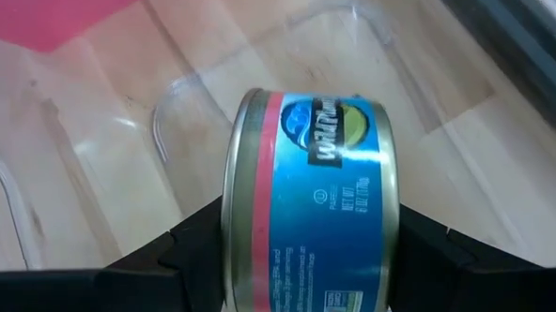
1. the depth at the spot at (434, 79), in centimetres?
15 cm
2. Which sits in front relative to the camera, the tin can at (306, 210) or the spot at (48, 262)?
The tin can at (306, 210)
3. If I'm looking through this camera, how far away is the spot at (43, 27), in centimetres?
19 cm
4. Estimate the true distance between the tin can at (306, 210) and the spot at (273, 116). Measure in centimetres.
3 cm
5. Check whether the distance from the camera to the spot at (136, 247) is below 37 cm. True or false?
True
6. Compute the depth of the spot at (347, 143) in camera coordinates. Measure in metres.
0.08 m
